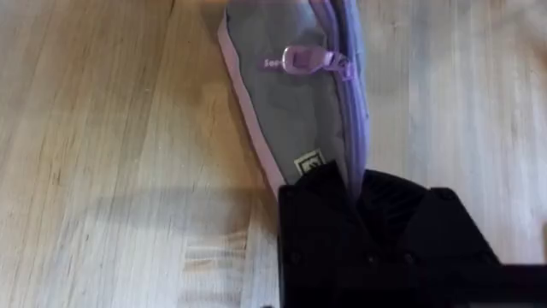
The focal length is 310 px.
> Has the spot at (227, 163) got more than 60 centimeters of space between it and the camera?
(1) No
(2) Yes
(1)
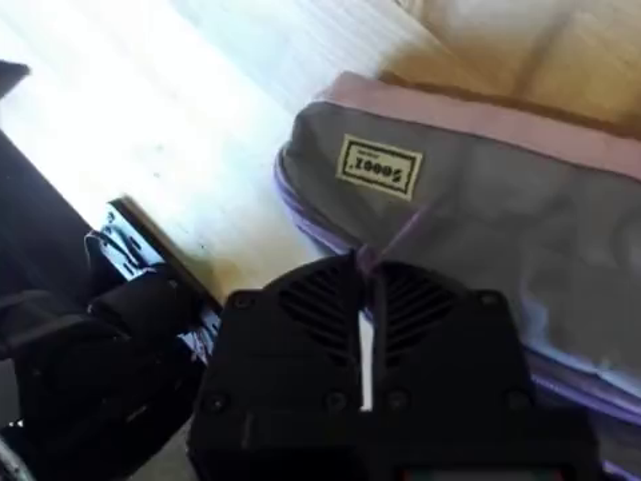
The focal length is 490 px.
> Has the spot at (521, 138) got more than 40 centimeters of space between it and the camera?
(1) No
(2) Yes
(1)
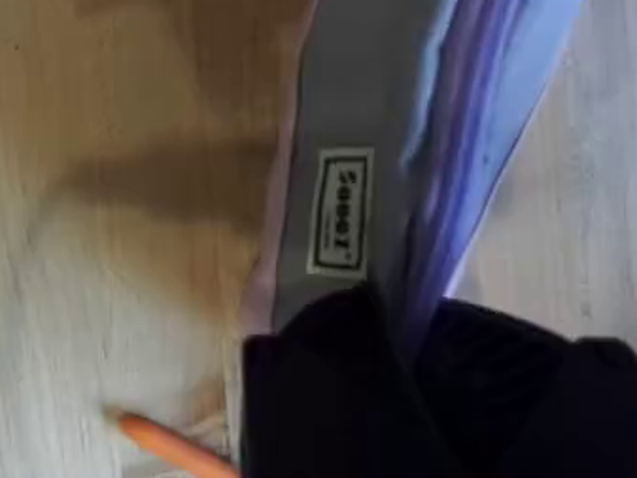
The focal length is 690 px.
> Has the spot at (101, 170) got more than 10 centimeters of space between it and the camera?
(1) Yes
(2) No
(1)
